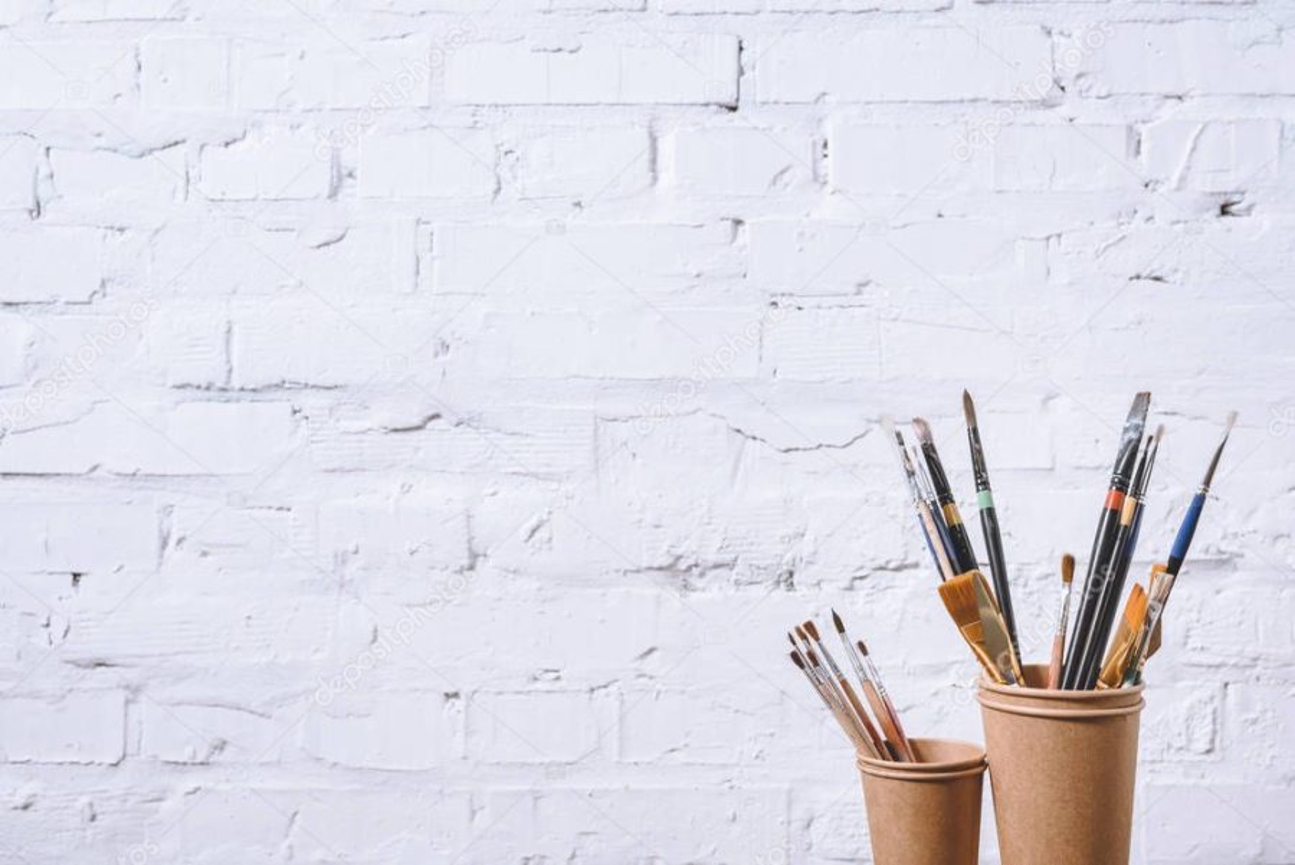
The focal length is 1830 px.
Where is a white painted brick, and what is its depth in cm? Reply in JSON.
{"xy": [900, 66], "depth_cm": 133.4}
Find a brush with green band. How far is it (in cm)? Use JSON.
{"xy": [989, 523], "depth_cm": 109.0}
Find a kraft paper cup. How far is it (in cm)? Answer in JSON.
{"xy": [1061, 770], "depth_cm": 101.6}
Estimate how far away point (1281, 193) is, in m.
1.315
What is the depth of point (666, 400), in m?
1.316
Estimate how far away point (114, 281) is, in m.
1.343
